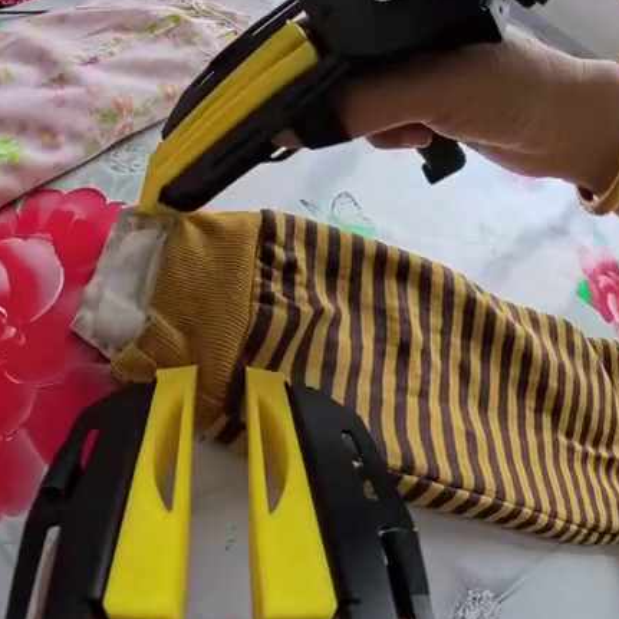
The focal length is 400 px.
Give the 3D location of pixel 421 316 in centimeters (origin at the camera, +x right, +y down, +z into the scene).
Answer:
(5.9, 0.3, 21.1)

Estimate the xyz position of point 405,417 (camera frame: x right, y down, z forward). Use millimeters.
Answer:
(45, 48, 181)

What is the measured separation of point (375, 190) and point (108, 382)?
21.8 centimetres

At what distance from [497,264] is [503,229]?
0.049m

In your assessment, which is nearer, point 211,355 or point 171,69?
point 211,355

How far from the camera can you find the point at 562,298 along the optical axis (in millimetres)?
305

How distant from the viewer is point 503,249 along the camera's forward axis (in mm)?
306

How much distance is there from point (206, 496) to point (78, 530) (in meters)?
0.097

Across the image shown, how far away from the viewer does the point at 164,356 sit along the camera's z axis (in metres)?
0.150

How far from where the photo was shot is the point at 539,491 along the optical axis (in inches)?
7.36

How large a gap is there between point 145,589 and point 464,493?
15.8cm

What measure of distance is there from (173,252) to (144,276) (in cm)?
1.6

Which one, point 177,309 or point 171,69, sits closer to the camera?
point 177,309

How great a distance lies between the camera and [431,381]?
19.8 centimetres

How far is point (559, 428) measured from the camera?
0.213 metres

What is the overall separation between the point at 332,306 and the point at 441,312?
0.065m

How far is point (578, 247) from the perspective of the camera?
36.1cm

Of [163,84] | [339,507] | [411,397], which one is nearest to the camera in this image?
[339,507]

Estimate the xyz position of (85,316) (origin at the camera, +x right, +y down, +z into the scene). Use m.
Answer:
(-0.096, 0.001, 0.157)

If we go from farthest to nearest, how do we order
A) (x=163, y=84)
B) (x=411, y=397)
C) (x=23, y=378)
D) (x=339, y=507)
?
(x=163, y=84) → (x=411, y=397) → (x=23, y=378) → (x=339, y=507)

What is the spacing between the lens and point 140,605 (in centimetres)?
5.0

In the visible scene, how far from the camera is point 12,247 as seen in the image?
0.177 metres

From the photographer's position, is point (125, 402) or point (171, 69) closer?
point (125, 402)
